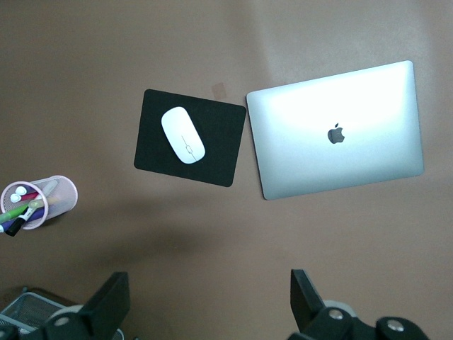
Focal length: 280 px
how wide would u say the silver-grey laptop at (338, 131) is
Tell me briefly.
I'd put it at 20.8 cm.
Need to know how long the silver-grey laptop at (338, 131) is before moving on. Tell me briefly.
Roughly 30.1 cm.
